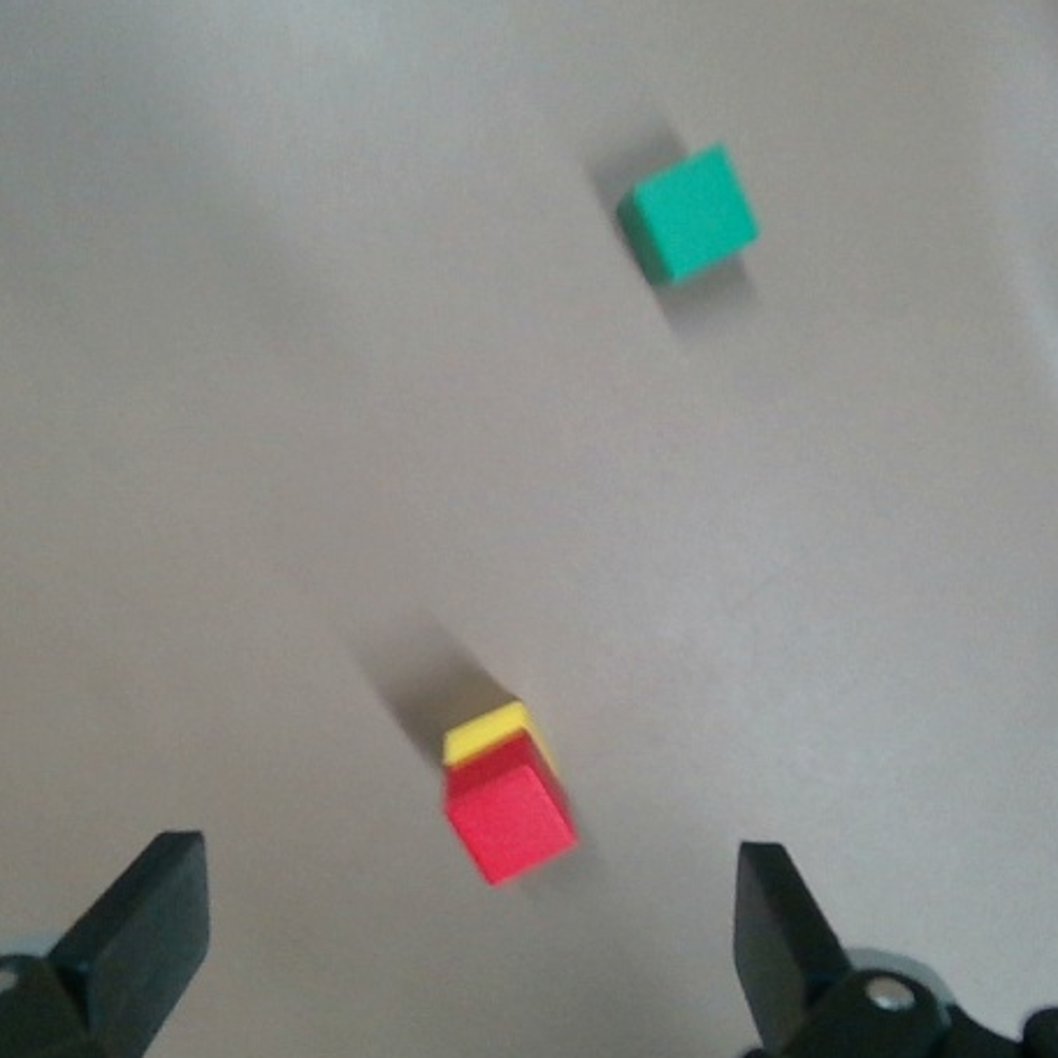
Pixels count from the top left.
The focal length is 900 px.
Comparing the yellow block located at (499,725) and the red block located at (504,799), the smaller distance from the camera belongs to the red block.
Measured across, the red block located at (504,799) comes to 53 mm.
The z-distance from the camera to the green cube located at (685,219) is 436 mm.
